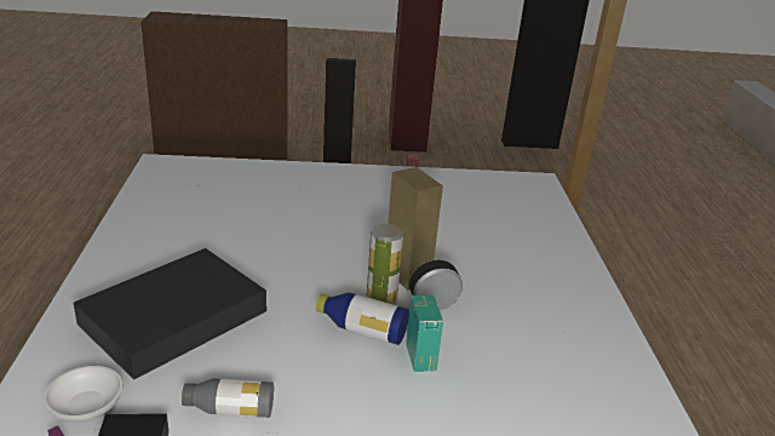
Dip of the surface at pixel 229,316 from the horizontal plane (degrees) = 89°
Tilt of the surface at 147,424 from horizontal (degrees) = 0°
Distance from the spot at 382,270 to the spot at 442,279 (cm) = 10.0 centimetres
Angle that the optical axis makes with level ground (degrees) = 30°
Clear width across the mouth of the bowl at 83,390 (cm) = 9.0 centimetres
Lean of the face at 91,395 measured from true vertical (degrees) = 88°
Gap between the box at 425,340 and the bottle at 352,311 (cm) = 0.8 centimetres
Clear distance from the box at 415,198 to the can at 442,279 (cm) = 3.1 centimetres
